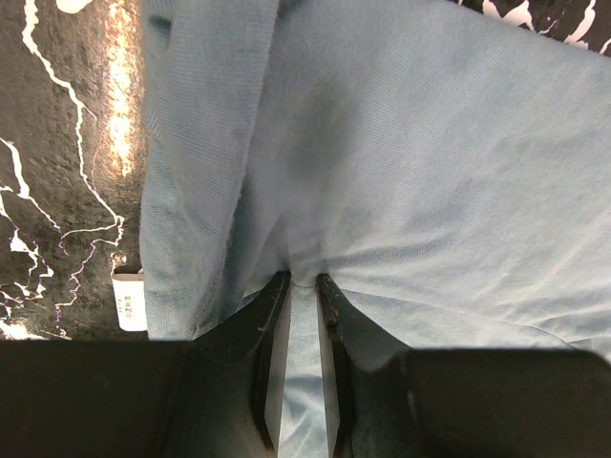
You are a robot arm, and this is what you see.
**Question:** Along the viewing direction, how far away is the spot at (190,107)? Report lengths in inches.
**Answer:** 3.6 inches

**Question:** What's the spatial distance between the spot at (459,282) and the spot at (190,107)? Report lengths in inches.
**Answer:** 4.7 inches

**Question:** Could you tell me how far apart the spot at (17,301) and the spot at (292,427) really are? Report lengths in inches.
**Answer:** 5.7 inches

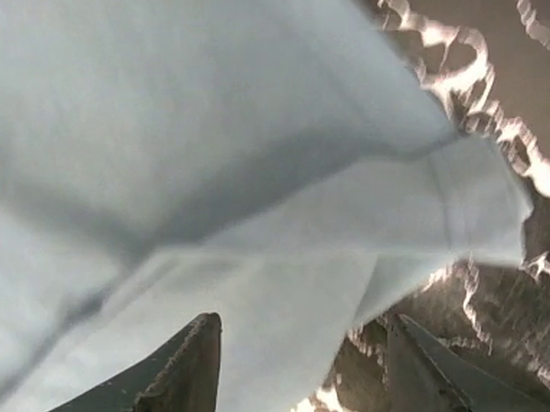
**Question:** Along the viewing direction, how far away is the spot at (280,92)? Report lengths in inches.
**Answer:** 9.1 inches

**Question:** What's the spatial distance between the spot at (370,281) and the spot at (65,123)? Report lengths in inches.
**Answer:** 5.5 inches

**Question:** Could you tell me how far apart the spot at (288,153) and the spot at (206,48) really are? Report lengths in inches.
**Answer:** 2.0 inches

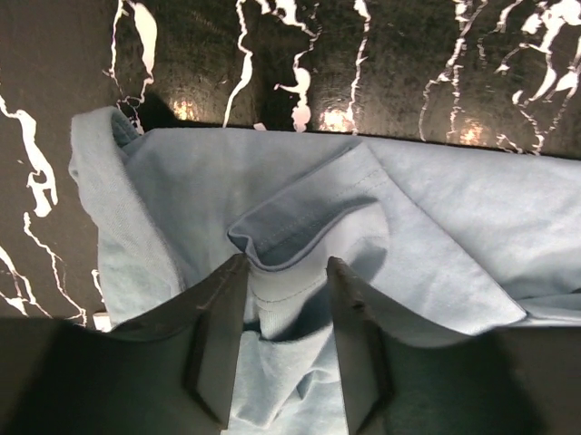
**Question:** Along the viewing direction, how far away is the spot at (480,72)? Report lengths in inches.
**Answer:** 6.4 inches

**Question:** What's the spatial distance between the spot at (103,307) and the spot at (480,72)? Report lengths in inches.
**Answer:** 9.2 inches

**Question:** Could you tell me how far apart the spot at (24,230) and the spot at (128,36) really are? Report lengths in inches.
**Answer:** 4.5 inches

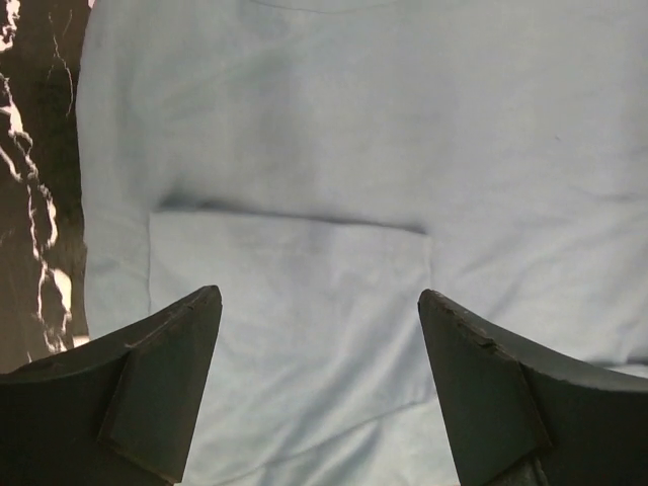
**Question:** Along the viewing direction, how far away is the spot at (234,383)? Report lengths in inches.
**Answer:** 10.8 inches

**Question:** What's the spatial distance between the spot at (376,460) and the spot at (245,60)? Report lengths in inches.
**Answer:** 11.6 inches

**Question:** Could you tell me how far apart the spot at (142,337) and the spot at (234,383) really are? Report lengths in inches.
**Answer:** 7.8 inches

